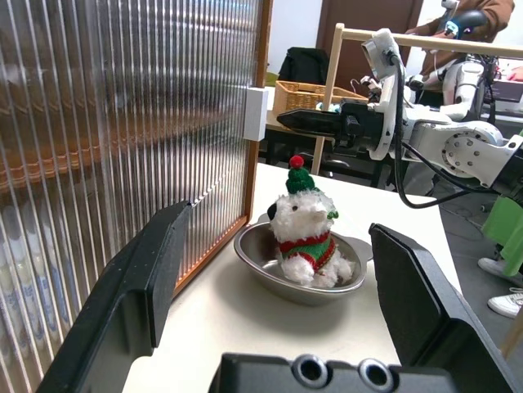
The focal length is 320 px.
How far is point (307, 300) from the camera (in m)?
0.339
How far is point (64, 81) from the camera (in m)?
0.164
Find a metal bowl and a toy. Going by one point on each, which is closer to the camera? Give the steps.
Metal bowl: pixel (255, 241), depth ≈ 40.7 cm
Toy: pixel (302, 216), depth ≈ 33.3 cm
Comparison: 33.3 < 40.7
Answer: toy
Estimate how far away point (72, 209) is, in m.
0.188
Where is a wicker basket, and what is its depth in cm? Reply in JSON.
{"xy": [291, 94], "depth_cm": 110.2}
